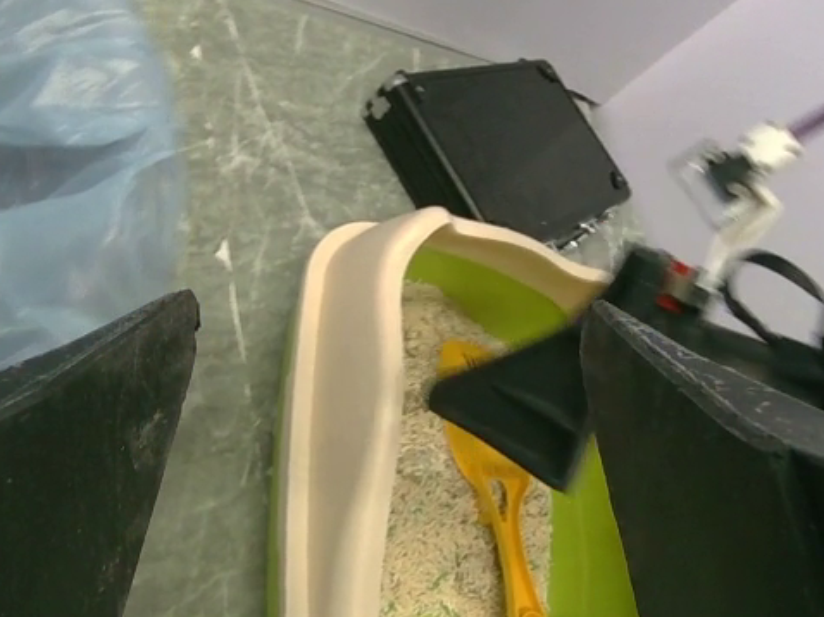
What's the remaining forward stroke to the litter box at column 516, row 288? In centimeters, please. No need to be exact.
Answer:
25 cm from the fingertips.
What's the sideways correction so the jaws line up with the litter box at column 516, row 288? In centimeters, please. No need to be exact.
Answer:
Around 9 cm to the right.
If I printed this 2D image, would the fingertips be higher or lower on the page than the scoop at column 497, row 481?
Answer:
The fingertips are higher in the 2D image.
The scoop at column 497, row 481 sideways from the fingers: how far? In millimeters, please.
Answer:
69 mm to the right, more or less.
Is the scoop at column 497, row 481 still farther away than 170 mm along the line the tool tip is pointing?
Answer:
no
